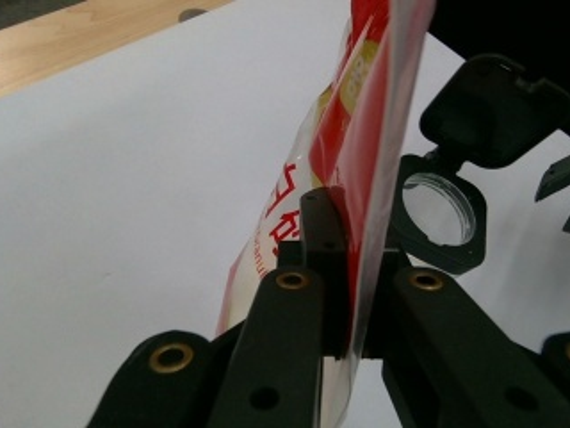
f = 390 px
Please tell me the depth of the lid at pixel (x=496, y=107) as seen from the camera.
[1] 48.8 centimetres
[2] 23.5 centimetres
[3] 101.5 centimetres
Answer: 2
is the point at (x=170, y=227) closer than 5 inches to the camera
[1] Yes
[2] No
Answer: 2
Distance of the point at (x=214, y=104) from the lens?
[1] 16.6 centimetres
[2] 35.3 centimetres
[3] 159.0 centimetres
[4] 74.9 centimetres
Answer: 2
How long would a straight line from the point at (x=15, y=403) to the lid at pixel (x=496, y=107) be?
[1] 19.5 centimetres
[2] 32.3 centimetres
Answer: 2
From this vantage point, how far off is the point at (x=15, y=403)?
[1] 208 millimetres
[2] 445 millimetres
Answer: 1
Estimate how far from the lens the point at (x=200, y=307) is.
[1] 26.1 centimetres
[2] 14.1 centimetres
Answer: 1
